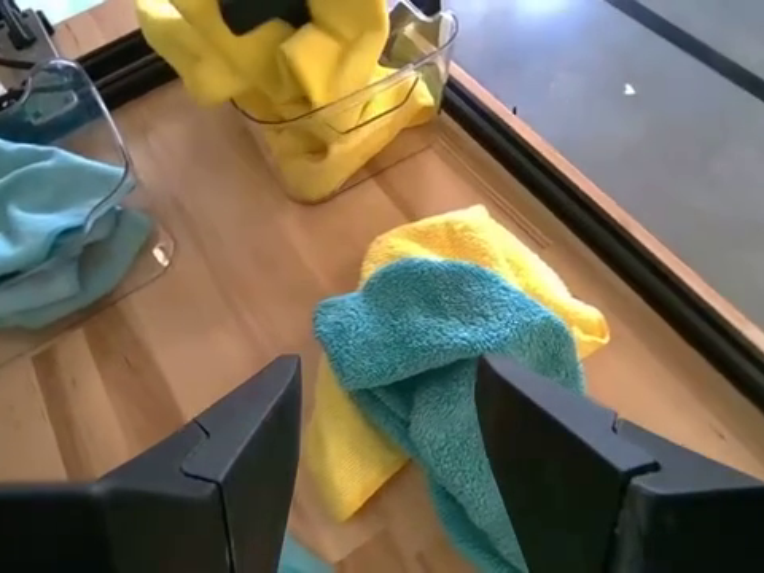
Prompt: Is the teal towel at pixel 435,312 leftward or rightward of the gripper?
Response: Right, I think.

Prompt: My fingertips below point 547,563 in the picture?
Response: No.

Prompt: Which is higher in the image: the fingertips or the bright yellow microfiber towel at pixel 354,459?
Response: The fingertips are higher in the image.

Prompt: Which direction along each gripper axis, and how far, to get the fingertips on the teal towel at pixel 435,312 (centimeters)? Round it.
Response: The TCP reaches the teal towel at pixel 435,312 after a tool-frame translation of 4 cm to the right, 6 cm down and 17 cm forward.

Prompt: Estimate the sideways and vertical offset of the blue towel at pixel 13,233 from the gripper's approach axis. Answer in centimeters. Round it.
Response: To center the blue towel at pixel 13,233 on the tool axis, the gripper moves 25 cm to the left and 4 cm down.

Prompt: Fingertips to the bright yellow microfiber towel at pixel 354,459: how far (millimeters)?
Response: I estimate 226 mm.

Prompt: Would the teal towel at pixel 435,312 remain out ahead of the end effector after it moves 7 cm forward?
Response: yes

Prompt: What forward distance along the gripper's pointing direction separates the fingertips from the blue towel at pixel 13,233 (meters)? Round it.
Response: About 0.27 m, forward only.

